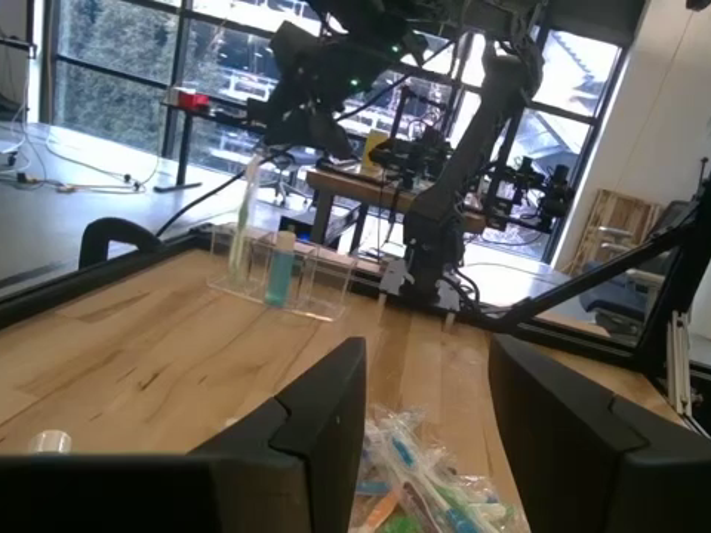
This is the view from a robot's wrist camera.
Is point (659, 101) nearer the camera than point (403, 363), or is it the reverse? point (403, 363)
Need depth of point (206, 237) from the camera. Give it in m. 0.78
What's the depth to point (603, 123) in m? 3.83
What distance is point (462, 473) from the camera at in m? 0.39
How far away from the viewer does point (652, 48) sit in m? 3.58
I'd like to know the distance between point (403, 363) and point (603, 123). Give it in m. 4.05
